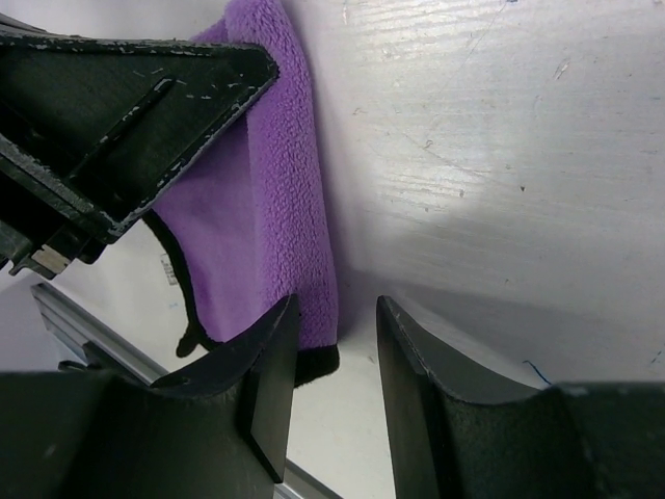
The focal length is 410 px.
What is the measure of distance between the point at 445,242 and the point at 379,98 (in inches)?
2.12

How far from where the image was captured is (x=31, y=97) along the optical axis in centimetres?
12.9

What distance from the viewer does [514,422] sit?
0.132 ft

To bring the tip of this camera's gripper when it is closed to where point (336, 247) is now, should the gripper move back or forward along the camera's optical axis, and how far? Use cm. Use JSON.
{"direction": "forward", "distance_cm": 2.6}

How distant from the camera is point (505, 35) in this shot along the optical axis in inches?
4.23

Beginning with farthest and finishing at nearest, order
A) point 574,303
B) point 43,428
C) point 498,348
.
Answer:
point 498,348, point 574,303, point 43,428

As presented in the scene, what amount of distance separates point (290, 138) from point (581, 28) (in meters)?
0.092

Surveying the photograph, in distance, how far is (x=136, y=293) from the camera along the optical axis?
13.86 inches

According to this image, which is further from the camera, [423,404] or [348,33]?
[348,33]

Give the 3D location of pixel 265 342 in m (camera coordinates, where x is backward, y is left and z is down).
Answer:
(-0.096, 0.018, 0.020)

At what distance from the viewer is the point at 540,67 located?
10.5 centimetres

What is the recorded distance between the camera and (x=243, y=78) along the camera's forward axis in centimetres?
14.3

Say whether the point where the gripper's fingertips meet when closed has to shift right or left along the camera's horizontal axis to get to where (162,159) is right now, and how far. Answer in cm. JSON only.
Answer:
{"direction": "left", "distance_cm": 6.2}

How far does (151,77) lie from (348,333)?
129mm

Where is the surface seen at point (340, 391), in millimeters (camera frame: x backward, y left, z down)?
(-210, 0, 70)

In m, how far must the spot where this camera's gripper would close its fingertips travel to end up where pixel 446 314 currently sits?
0.041

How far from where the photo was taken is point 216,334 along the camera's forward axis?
226 mm

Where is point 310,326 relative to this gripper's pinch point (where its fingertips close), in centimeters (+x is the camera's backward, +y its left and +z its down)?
(-1.3, 1.1, 1.0)

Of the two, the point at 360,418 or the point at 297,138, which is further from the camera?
the point at 360,418

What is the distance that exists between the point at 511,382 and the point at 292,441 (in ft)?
0.725

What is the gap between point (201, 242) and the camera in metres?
0.209

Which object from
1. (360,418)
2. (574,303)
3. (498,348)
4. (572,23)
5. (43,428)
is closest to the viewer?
(43,428)

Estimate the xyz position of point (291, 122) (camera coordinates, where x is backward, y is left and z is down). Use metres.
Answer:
(-0.147, 0.018, -0.048)

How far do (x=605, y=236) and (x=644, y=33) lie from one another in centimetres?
4.8

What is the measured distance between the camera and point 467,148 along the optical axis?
12.5cm

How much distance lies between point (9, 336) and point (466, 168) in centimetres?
71.4
